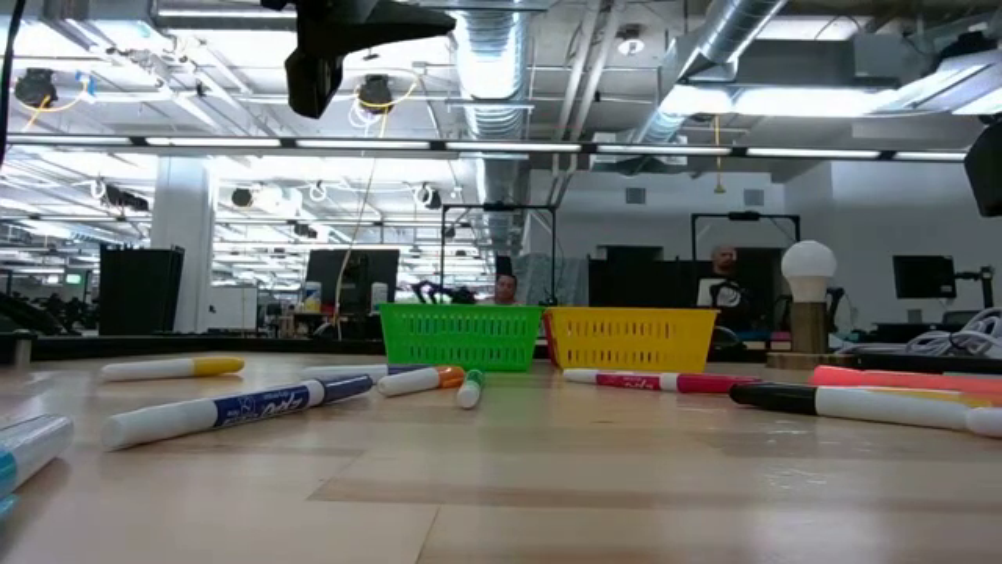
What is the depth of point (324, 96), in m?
0.341
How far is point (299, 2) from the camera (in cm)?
28.6
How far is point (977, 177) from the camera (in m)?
0.248
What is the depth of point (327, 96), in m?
0.341
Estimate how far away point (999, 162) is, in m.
0.227
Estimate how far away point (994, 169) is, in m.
0.231
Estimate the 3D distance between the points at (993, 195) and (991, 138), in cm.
2.6
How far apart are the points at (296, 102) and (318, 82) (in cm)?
2.3
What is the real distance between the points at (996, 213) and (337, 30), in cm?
35.5
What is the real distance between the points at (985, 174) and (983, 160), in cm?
0.7
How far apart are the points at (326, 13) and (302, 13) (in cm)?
1.3
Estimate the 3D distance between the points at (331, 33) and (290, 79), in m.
0.043
